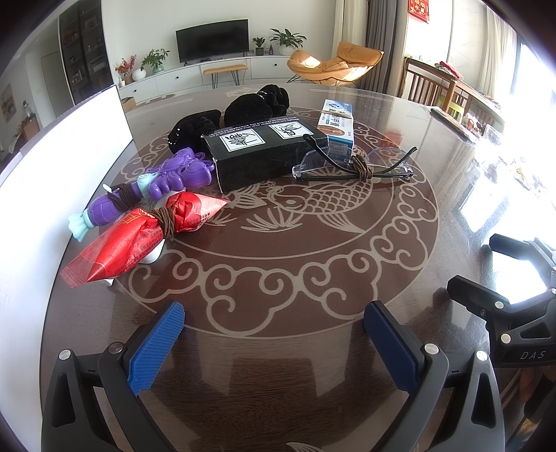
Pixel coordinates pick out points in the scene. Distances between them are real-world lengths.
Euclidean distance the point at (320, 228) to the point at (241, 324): 0.08m.
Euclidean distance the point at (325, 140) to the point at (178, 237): 0.14m.
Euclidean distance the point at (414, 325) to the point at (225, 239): 0.14m.
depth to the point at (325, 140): 0.17m.
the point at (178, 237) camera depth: 0.14m.
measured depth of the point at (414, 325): 0.10m.
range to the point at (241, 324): 0.11m.
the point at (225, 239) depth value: 0.14m.
